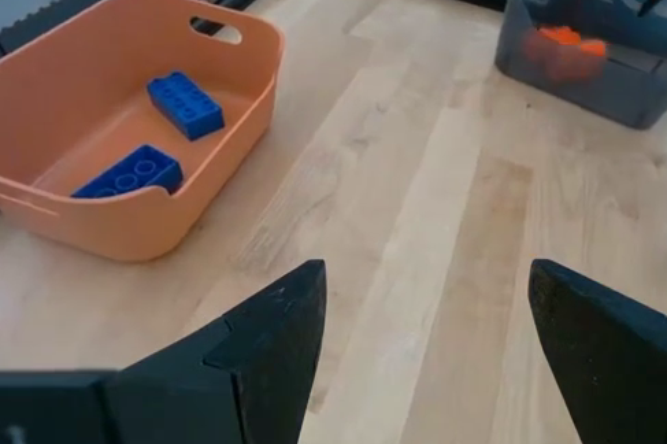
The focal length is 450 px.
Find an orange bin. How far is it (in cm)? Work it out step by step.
Position in the image: (111, 137)
Edges: (19, 224), (193, 0)
Span in the image = √((193 − 19)² + (224 − 0)²) = 284 px
Actual span ≈ 20.6 cm
Distance = focal length × actual span ÷ span in the image = 450 × 20.6 ÷ 284 = 32.6 cm
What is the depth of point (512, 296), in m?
0.303
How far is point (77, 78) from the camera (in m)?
0.323
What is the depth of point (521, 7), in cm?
43.3
